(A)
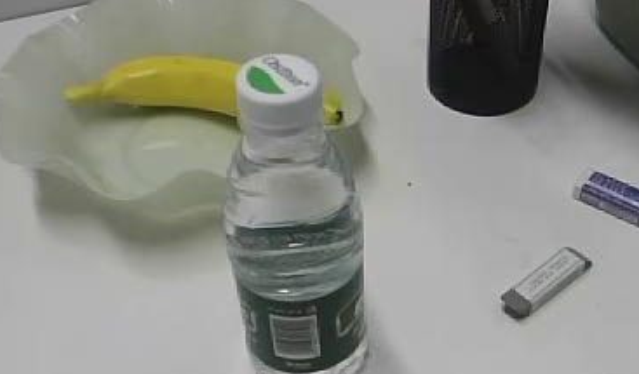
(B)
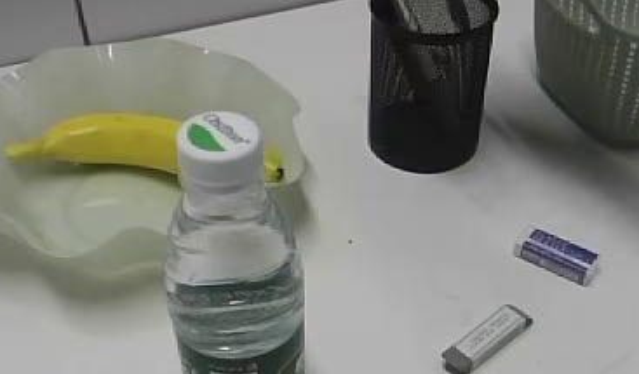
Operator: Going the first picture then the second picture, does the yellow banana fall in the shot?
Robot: Yes
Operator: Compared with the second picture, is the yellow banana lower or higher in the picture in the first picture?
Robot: Higher
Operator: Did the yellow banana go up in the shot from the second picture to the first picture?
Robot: Yes
